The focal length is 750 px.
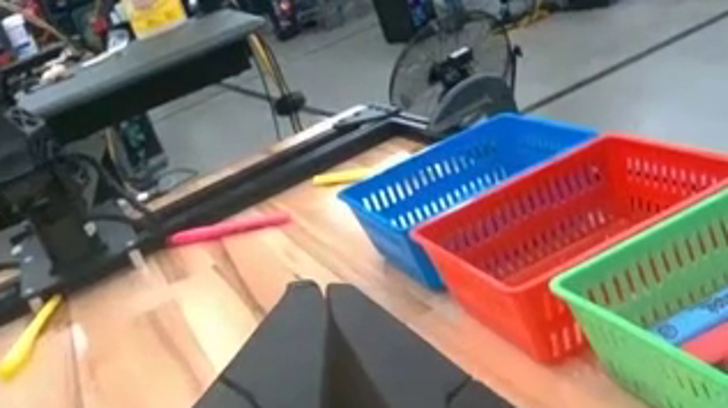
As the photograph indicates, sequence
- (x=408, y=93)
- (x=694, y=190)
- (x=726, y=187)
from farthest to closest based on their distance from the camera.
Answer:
(x=408, y=93)
(x=694, y=190)
(x=726, y=187)

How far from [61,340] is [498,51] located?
277.6 cm

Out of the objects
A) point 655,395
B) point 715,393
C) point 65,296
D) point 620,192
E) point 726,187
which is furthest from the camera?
point 65,296

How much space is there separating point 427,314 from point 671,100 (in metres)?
2.799

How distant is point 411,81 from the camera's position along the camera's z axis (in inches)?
122.04

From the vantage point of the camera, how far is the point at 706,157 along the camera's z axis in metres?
0.432

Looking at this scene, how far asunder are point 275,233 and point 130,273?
156 mm

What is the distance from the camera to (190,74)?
3.352 feet

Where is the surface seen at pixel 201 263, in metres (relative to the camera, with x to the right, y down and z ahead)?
(-0.151, 0.055, 0.676)

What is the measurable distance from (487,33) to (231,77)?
7.674 feet

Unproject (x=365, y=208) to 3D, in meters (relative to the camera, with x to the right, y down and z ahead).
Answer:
(-0.001, 0.003, 0.525)

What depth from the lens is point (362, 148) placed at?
829mm

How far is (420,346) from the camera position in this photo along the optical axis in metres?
0.084

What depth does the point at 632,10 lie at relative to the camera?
4343 millimetres

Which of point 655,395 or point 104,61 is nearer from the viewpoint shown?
point 655,395

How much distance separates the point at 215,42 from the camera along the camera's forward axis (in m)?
1.019

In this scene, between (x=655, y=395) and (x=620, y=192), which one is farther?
(x=620, y=192)

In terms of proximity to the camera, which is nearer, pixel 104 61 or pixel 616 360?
pixel 616 360

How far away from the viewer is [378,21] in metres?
5.891

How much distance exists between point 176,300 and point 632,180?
36.6 centimetres

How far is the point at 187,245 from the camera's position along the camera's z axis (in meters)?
0.733

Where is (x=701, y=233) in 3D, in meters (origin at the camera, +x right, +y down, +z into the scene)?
(0.162, 0.014, 0.391)

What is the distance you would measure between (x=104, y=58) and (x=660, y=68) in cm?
273.0
